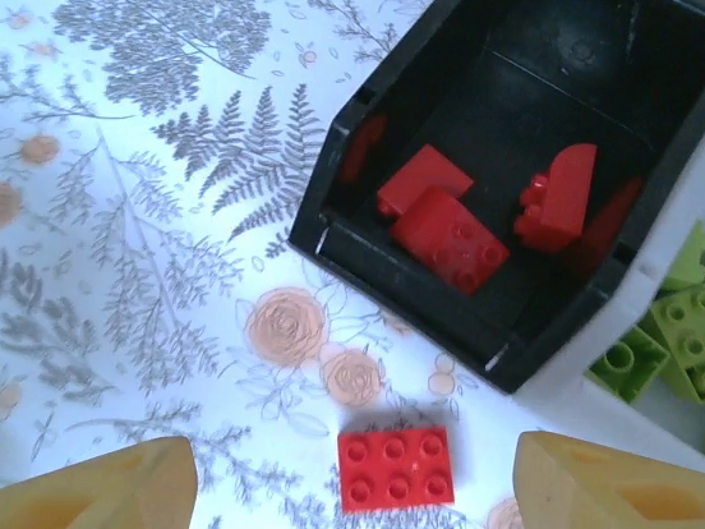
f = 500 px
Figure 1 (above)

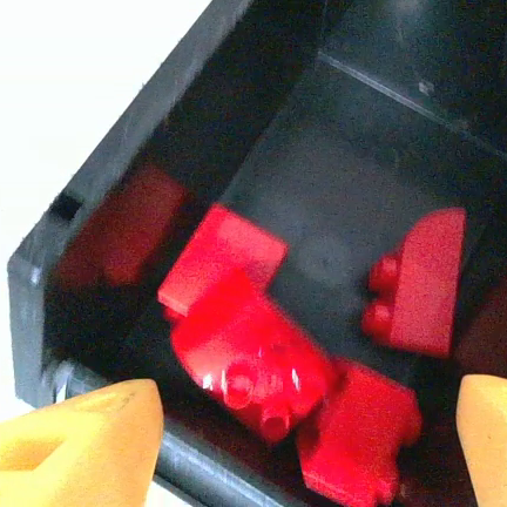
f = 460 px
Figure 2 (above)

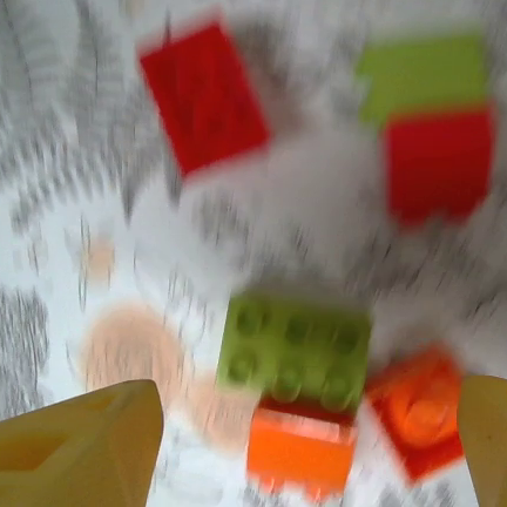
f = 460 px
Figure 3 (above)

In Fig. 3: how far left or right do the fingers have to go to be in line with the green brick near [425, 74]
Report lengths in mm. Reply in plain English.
The lateral move that lines the hand up with the green brick near [425, 74] is 39 mm right.

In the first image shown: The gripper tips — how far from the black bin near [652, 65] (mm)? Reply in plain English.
The Euclidean distance from the gripper fingertips to the black bin near [652, 65] is 239 mm.

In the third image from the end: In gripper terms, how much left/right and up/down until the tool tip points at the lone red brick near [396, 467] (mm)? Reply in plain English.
To face the lone red brick near [396, 467] head-on, the hand should translate 19 mm right and 95 mm down.

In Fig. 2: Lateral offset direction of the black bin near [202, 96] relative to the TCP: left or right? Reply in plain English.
Relative to the gripper, the black bin near [202, 96] is on the left.

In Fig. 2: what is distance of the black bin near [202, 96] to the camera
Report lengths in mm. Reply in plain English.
Relative to the camera, the black bin near [202, 96] sits at a depth of 127 mm.

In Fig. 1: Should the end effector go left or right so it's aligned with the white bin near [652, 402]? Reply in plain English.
To reach the white bin near [652, 402], the hand has to go right.

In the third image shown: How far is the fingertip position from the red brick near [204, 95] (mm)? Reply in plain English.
The Euclidean distance from the gripper fingertips to the red brick near [204, 95] is 101 mm.

